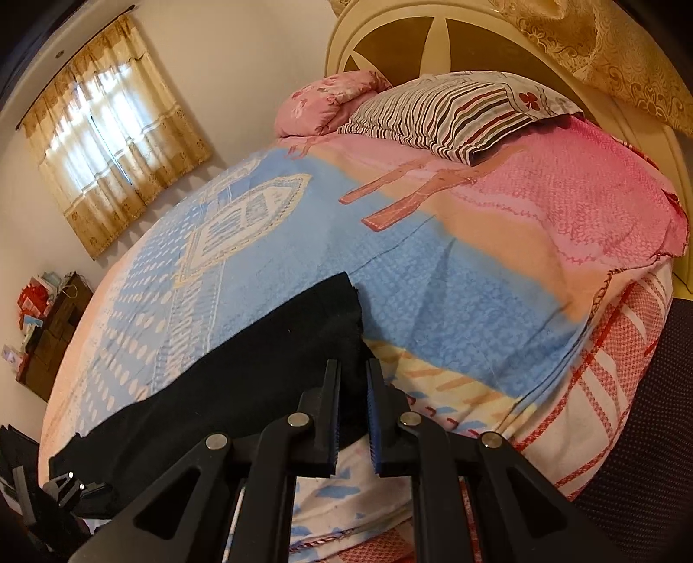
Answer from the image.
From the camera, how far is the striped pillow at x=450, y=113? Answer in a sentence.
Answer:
The photo places the striped pillow at x=450, y=113 at a depth of 12.9 inches.
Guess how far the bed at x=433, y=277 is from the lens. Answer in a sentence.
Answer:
The distance from the camera to the bed at x=433, y=277 is 6.5 inches.
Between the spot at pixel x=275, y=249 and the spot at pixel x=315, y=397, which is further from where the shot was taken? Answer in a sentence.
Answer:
As for the spot at pixel x=315, y=397 and the spot at pixel x=275, y=249, the farther away is the spot at pixel x=275, y=249.
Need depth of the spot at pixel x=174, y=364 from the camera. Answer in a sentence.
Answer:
Looking through the camera, the spot at pixel x=174, y=364 is about 10.8 inches away.
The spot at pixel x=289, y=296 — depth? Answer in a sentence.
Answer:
Measured from the camera, the spot at pixel x=289, y=296 is 9.6 inches away.
